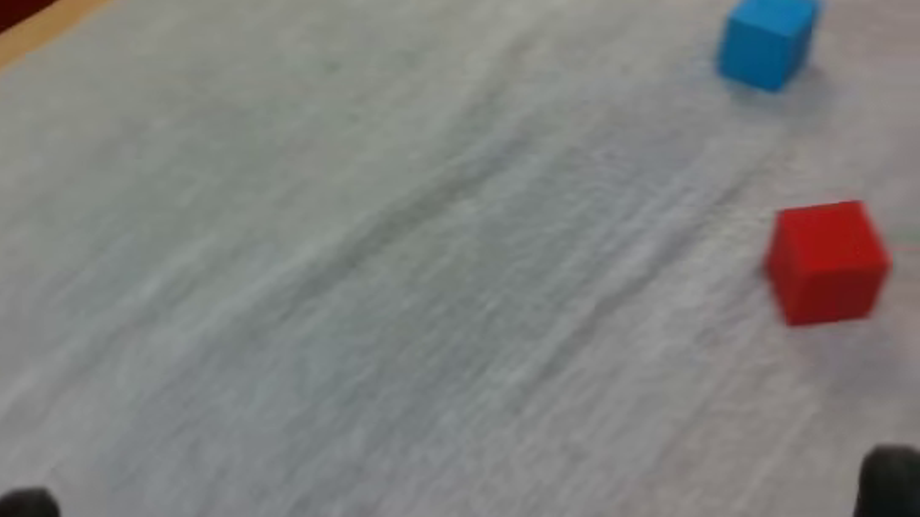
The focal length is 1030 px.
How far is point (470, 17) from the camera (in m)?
0.66
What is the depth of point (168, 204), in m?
0.57
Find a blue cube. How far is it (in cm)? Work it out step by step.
Position in the image: (771, 27)
Opposite edges: (726, 25), (809, 49)
Span in the image = √((809 - 726)² + (49 - 25)²) = 86 px
Physical span ≈ 4.9 cm
Distance from the camera = focal length · physical span / span in the image = 1030 · 4.9 / 86 = 58.7 cm
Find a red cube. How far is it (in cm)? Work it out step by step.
Position in the image: (827, 265)
Opposite edges: (820, 205), (835, 321)
Span in the image = √((835 - 820)² + (321 - 205)²) = 117 px
Physical span ≈ 5.1 cm
Distance from the camera = focal length · physical span / span in the image = 1030 · 5.1 / 117 = 44.9 cm
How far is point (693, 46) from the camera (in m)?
0.60
